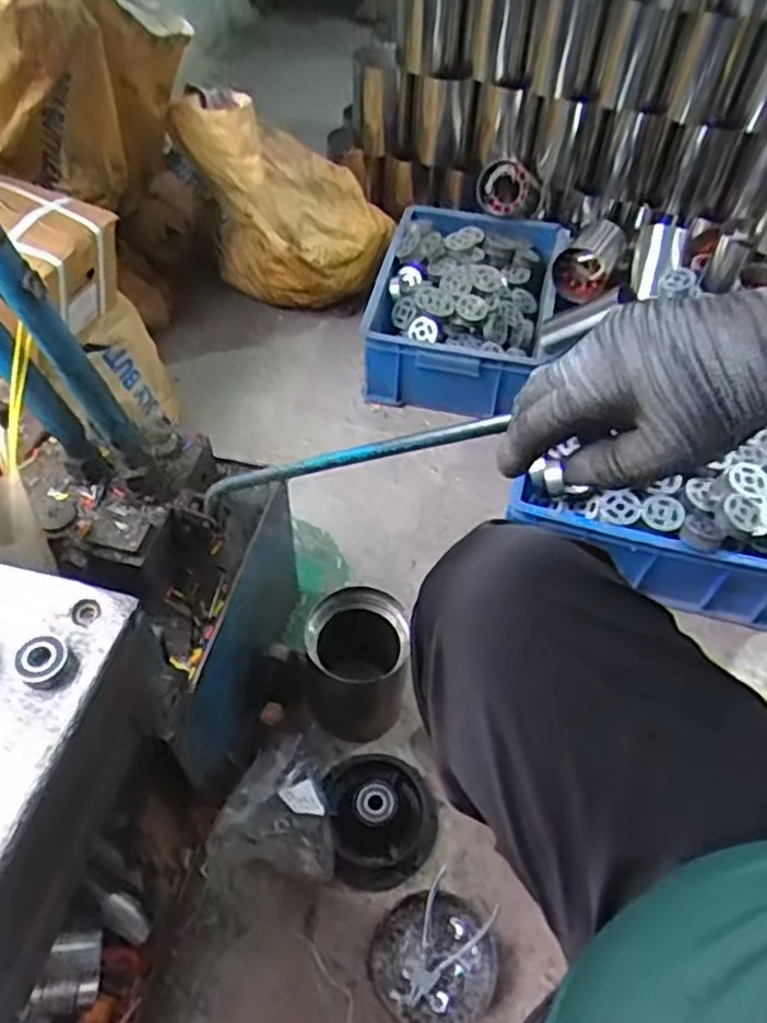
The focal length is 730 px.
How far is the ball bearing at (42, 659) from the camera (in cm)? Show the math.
Edges: (14, 663), (77, 663)
Actual size ≈ 4.1 cm
Size in pixels = 77 - 14 = 63 px
Depth = focal length * actual size / size in pixels = 730 * 4.1 / 63 = 47.5 cm
